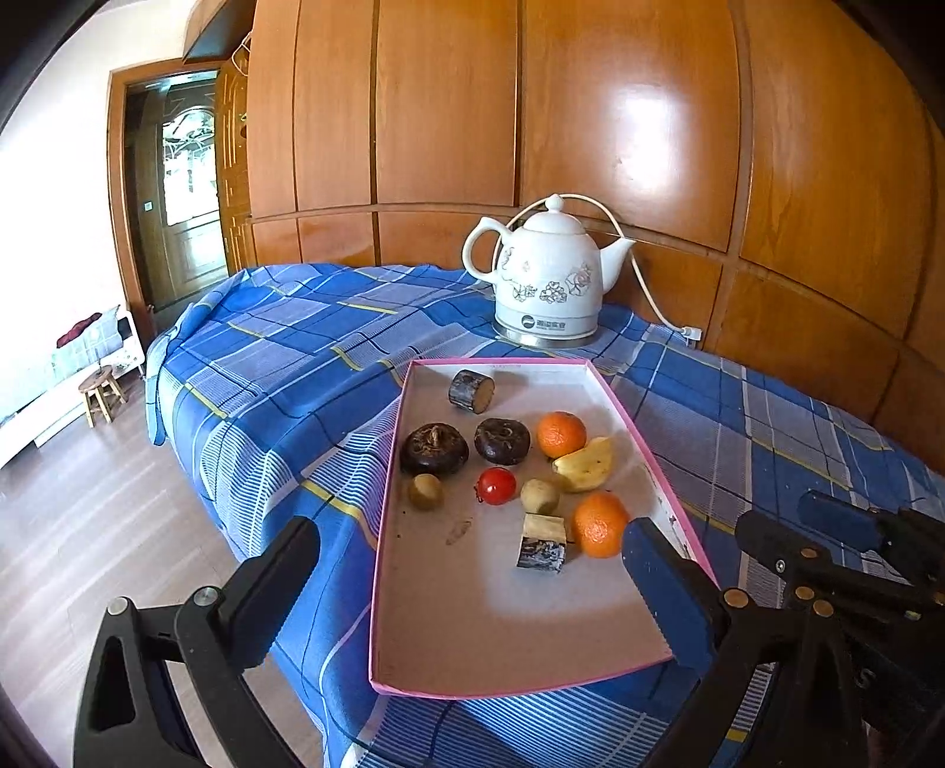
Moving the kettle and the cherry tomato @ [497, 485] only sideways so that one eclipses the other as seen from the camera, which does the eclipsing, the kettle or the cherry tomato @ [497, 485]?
the cherry tomato
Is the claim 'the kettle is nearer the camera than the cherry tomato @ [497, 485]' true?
no
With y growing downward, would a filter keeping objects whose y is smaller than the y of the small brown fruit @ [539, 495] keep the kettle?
yes
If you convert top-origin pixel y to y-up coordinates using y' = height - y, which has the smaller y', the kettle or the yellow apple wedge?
the yellow apple wedge
